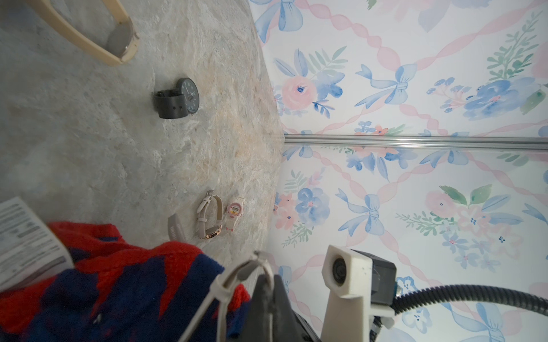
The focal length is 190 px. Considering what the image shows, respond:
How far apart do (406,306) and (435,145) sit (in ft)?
2.561

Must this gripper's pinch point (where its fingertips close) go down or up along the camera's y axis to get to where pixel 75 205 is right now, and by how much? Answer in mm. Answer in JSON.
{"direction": "up", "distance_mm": 28}

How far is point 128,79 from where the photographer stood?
7.10 inches

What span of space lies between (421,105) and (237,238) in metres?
0.671

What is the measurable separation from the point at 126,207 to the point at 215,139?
169mm

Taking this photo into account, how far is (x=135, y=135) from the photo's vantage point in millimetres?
191

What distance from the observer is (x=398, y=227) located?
658 millimetres

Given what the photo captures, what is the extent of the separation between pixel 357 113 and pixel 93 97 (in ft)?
2.306

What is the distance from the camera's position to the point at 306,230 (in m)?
0.725

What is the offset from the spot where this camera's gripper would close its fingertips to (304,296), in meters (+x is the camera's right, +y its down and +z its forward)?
(0.119, 0.341, 0.560)

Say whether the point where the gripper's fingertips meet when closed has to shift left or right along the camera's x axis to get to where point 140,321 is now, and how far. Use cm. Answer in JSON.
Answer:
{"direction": "left", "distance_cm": 7.6}

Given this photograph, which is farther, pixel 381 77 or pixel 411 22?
pixel 381 77

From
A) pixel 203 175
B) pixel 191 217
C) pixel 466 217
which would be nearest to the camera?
pixel 191 217

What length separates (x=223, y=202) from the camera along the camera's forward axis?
1.198 feet

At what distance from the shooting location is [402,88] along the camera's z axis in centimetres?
56.5

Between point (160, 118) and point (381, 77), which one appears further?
point (381, 77)

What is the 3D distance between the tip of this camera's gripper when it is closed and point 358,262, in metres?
0.081

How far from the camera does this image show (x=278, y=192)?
31.47 inches

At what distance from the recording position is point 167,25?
218 mm

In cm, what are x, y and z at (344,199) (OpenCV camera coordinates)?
(28.3, 8.9, 73.3)

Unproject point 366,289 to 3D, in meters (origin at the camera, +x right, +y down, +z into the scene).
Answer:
(0.070, 0.079, 0.139)

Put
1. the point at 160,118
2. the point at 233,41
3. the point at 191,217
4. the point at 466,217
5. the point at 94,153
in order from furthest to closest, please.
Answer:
the point at 466,217 > the point at 233,41 > the point at 191,217 > the point at 160,118 > the point at 94,153

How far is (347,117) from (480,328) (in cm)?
67.4

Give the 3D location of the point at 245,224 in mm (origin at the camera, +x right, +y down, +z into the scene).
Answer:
(-61, 116, 476)

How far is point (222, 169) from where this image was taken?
0.354 m

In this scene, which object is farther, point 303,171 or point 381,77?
point 303,171

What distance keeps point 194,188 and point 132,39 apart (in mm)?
178
